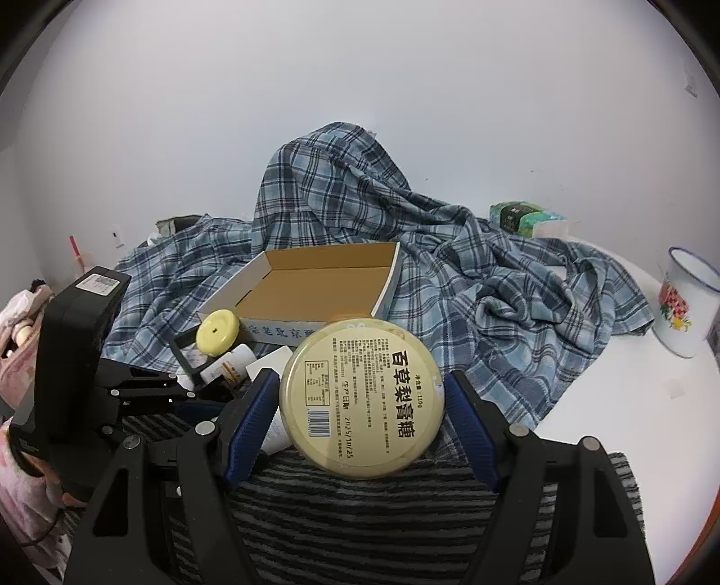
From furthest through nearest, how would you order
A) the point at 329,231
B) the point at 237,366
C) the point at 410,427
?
the point at 329,231 → the point at 237,366 → the point at 410,427

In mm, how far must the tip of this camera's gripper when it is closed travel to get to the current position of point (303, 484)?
85

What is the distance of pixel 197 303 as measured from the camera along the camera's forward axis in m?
0.41

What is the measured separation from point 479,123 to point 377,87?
219 millimetres

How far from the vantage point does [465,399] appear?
9.0 centimetres

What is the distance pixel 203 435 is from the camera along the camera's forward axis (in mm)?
67

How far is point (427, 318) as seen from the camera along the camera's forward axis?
29.3 cm

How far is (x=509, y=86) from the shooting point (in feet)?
1.22

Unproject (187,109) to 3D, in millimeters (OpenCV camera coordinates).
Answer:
(-449, -503, 490)

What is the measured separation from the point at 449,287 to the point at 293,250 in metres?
0.26

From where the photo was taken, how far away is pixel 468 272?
1.149 ft

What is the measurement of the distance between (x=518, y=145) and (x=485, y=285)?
1.315 feet

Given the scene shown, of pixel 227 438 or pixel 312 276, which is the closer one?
pixel 227 438

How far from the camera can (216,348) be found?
0.856ft

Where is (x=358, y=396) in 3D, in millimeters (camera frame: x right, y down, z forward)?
(0, 37, 102)

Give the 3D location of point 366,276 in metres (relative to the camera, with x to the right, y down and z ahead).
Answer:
(0.011, -0.035, 0.404)

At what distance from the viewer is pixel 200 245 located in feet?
1.64

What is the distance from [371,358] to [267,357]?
18.0 cm

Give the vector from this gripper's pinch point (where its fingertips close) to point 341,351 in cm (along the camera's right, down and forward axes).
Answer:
(-0.8, -1.6, -2.0)

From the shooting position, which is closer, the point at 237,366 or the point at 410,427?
the point at 410,427

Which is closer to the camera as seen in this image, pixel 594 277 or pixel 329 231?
pixel 594 277

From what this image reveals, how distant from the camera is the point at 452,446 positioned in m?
0.16

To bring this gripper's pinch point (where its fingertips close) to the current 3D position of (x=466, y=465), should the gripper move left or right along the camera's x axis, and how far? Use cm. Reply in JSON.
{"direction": "right", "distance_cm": 6.2}

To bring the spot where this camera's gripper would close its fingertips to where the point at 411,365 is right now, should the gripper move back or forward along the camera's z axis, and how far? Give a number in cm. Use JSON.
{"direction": "back", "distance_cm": 2.2}

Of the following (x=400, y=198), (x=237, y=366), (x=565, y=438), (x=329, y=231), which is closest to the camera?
(x=565, y=438)

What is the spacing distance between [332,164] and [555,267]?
388mm

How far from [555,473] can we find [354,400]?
0.08m
